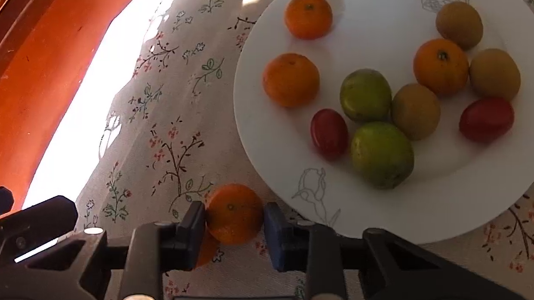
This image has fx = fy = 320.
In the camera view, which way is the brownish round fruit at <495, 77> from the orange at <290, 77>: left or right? right
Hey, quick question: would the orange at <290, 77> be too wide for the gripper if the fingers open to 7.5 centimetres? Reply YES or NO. NO
